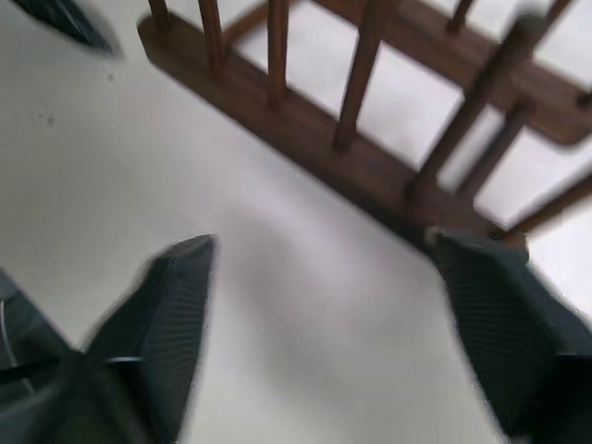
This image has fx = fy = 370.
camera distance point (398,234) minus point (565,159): -2.9 centimeters
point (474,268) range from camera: 8.0 centimeters
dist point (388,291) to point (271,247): 5.5 centimeters
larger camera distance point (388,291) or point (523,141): point (523,141)
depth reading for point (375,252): 16.8 centimeters
